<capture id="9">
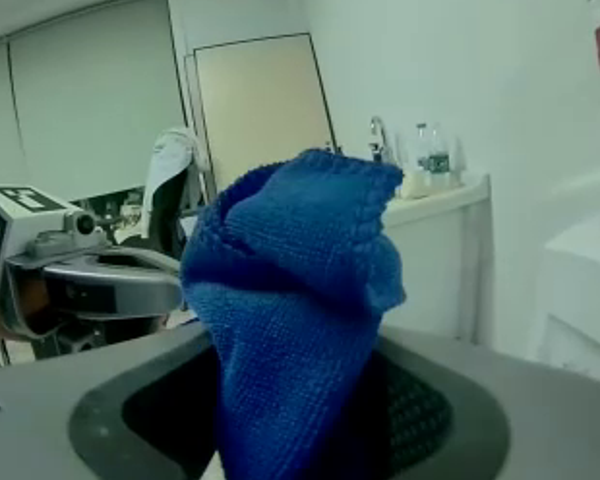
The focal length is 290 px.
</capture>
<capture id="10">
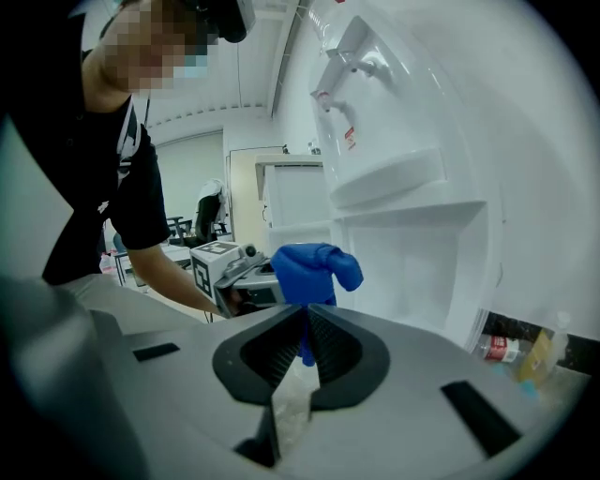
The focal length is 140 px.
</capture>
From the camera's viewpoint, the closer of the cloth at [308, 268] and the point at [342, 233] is the cloth at [308, 268].
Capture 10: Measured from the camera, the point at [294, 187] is 0.79 m away.
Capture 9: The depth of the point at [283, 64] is 1.99 m.
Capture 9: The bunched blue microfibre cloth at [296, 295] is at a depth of 0.09 m.
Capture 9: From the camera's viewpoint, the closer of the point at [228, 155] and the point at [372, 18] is the point at [372, 18].
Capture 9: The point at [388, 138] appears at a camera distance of 1.26 m.
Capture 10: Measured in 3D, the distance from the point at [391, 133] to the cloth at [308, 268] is 0.22 m.
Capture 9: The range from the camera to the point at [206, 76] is 1.96 m.
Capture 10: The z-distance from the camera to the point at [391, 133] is 0.16 m.
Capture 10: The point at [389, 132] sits 0.16 m from the camera.
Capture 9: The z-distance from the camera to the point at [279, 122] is 2.12 m.
